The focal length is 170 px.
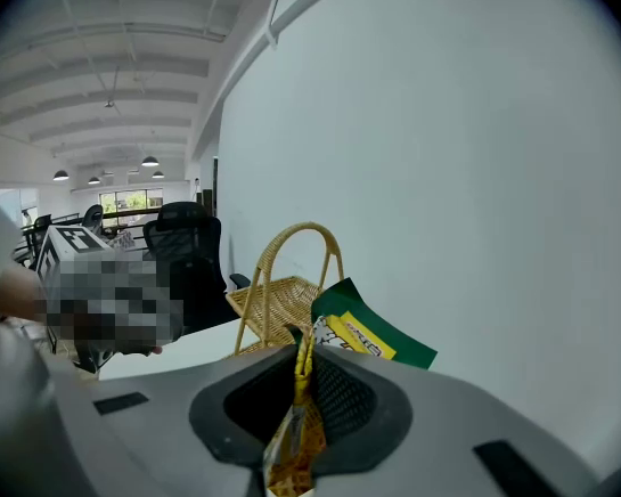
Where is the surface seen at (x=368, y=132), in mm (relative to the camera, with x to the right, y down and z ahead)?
(142, -284, 371)

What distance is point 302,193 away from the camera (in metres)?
0.58

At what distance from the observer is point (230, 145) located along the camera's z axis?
3.834ft

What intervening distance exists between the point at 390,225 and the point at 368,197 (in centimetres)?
8.6

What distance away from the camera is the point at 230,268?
134.4 centimetres

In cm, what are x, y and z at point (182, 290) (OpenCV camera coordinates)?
(-85.1, 26.8, 97.2)

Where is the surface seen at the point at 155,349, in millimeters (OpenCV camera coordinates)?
(-186, 118, 144)

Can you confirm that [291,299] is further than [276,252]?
Yes

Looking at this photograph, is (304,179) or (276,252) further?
(304,179)

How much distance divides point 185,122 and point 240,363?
5.50 meters

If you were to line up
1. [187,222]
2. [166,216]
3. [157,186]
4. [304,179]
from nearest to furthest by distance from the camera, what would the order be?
[304,179] → [166,216] → [187,222] → [157,186]

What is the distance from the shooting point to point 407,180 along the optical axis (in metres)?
0.32

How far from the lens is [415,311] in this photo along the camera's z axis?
0.32 m

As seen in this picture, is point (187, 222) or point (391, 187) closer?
point (391, 187)

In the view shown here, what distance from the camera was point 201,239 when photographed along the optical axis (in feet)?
3.52

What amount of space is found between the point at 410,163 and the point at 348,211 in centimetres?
18.9

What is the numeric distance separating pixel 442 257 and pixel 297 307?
28.8 centimetres

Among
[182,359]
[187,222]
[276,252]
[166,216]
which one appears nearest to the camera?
[276,252]

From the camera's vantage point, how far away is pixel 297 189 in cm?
59.5

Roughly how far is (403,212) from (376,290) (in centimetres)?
19.0

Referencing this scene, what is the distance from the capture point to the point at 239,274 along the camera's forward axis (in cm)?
111.5

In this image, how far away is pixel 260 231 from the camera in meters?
0.85

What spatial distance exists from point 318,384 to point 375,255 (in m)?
0.35
